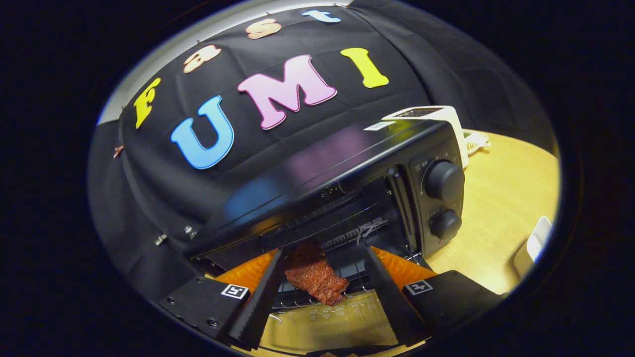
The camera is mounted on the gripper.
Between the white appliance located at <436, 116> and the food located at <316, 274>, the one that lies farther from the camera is the white appliance.
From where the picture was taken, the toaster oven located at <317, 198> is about 10.0 centimeters away.
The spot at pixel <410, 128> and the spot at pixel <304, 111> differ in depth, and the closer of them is the spot at pixel <410, 128>.
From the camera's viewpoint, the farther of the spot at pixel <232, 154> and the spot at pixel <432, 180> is the spot at pixel <232, 154>.
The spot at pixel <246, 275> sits 8.9 centimeters from the camera.
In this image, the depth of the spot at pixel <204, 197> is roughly 61.1 centimeters.
